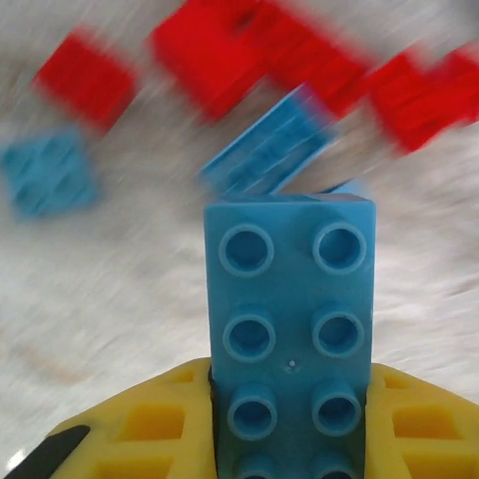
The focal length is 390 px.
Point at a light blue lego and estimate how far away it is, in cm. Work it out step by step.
Pixel: (283, 142)
Edge pixels: (250, 128), (292, 178)
Size in the image = √((292 − 250)² + (178 − 128)²) = 65 px
Actual size ≈ 3.1 cm
Distance = focal length × actual size / size in the image = 390 × 3.1 / 65 = 18.6 cm
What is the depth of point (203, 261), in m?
0.20
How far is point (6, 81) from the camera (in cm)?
17.7
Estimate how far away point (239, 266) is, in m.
0.07
